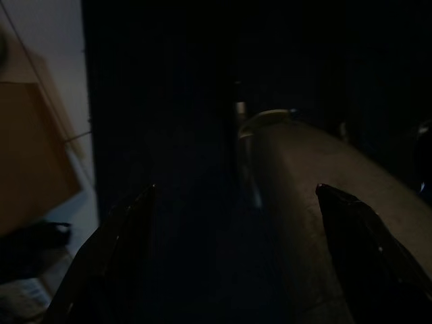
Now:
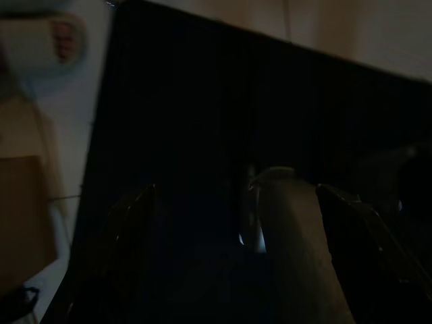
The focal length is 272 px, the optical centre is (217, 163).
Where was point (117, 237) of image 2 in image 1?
on the gripper
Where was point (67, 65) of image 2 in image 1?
out of view
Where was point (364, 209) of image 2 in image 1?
on the gripper
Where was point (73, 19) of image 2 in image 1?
out of view
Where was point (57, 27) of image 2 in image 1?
out of view
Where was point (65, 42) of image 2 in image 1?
out of view
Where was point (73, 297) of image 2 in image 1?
on the gripper
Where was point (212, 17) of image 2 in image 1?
out of view
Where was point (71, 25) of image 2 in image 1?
out of view
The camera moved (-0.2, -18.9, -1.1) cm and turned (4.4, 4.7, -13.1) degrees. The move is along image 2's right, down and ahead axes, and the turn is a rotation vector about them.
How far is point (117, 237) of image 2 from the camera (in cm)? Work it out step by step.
In image 1: it moves with the camera, so can't triangulate
Depth ≈ 7.2 cm
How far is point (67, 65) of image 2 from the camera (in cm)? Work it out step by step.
In image 1: out of view, so can't triangulate
Depth ≈ 54.4 cm
